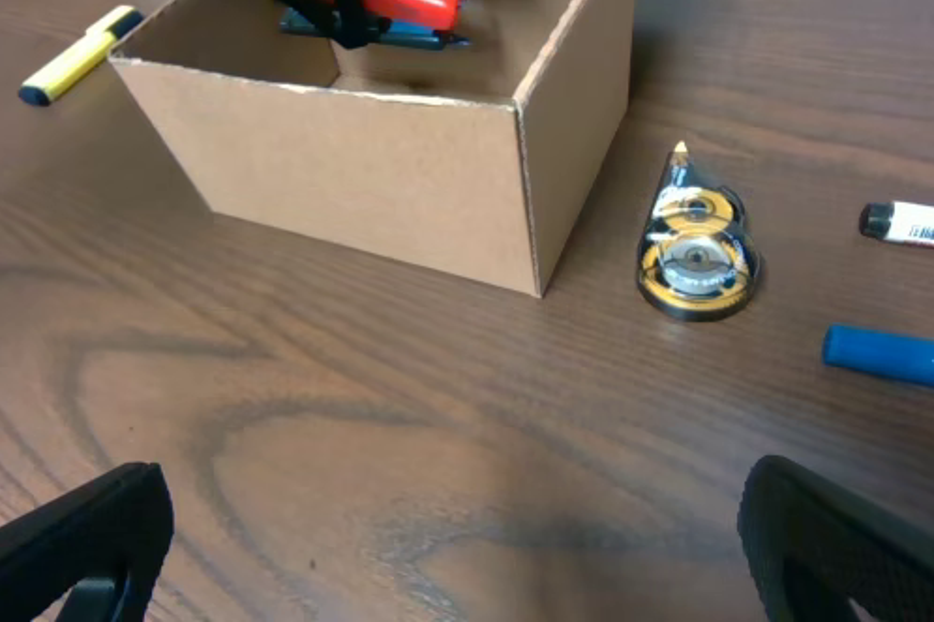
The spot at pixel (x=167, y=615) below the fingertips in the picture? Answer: Yes.
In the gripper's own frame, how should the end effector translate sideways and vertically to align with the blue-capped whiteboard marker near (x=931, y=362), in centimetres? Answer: It's 16.0 cm to the right and 3.7 cm down in the gripper's frame.
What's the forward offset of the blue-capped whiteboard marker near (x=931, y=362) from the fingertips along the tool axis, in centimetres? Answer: Estimated 10.1 cm.
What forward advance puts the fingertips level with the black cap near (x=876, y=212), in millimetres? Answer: Close to 161 mm.
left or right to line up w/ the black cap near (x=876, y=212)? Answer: I'd say right.
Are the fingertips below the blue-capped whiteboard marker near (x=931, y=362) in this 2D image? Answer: Yes.
